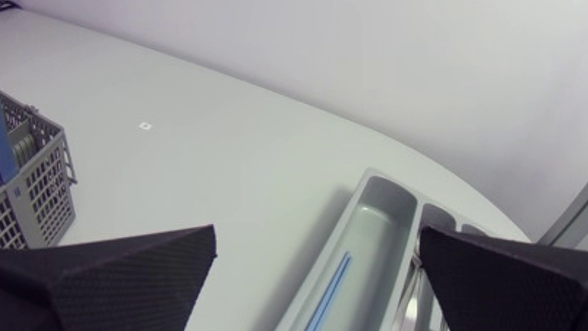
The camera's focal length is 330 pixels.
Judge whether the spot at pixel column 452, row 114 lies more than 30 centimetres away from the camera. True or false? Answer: True
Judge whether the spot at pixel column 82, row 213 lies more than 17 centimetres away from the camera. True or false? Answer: True
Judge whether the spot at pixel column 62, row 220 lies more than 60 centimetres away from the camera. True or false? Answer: False
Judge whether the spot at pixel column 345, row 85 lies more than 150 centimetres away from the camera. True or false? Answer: False
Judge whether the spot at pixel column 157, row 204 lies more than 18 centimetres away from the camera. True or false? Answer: True
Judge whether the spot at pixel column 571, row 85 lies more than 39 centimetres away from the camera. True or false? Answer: True
